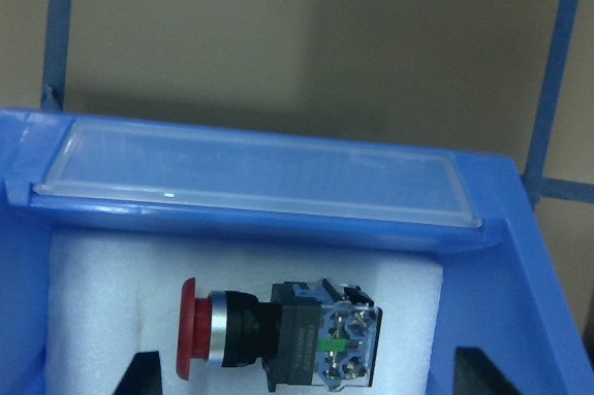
Please give the horizontal and the vertical move that line up the jaws with the white foam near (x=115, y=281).
Left: 3.1 inches; up: 0.5 inches.
Given the gripper's current pointing direction, how far ahead of the fingertips is the white foam?
Approx. 1.9 inches.
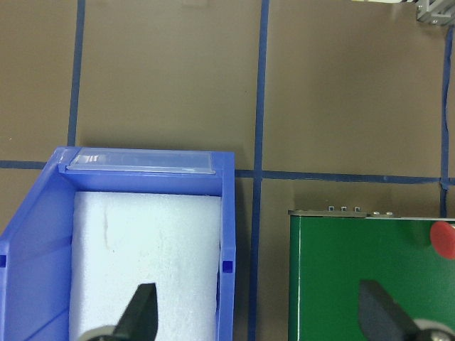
Given the gripper's current pointing direction, how far ahead of the fingertips is the white foam?
Approx. 8.7 inches.
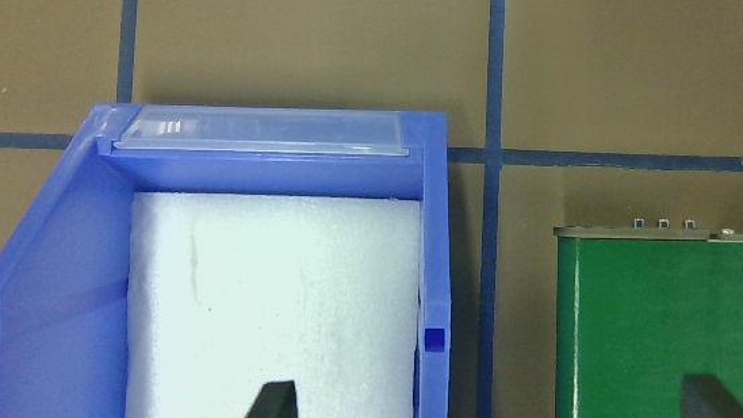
Given the gripper's current pointing direction, how far ahead of the fingertips is the white foam?
Approx. 8.2 inches.
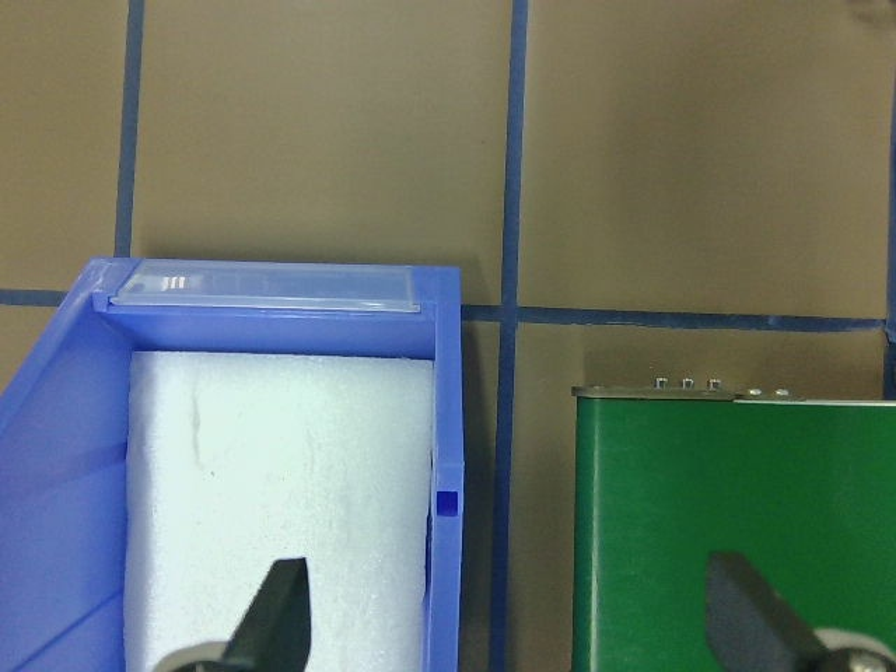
Given the gripper's current pointing direction, how far ahead of the fingertips is the white foam?
Approx. 8.0 inches.
